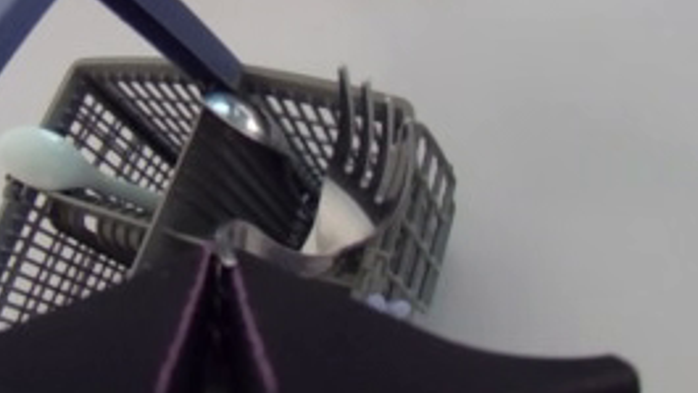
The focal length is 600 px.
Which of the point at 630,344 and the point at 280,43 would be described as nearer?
the point at 630,344

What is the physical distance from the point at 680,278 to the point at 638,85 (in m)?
0.103

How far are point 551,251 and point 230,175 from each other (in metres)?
0.156

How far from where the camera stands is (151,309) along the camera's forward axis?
71 millimetres

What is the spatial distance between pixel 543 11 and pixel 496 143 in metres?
0.088

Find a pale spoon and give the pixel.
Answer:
(59, 167)

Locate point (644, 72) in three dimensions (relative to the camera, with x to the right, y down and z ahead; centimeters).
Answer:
(16.4, -6.0, 29.4)

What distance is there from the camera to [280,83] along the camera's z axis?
0.696ft

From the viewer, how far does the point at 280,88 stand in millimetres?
214

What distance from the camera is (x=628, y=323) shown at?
254 millimetres

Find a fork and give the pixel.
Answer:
[362,114]

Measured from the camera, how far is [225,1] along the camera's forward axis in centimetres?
38.3

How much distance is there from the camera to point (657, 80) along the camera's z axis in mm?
290

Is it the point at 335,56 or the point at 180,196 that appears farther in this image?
the point at 335,56

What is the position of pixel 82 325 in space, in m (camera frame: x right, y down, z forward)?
(-0.029, 0.015, 0.061)

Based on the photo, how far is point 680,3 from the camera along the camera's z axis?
0.301 m

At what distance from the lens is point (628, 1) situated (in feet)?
1.018

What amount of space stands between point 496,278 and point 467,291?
0.015 meters

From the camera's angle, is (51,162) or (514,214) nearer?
(51,162)
